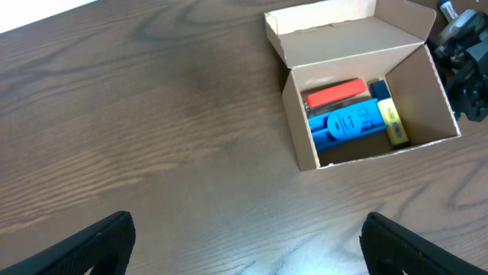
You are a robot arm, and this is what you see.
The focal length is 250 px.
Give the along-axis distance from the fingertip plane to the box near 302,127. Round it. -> Looks like 24 centimeters.
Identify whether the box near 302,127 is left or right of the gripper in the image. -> Easy: right.
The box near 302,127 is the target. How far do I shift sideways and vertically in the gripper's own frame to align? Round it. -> Go 8 centimeters to the right and 6 centimeters down.
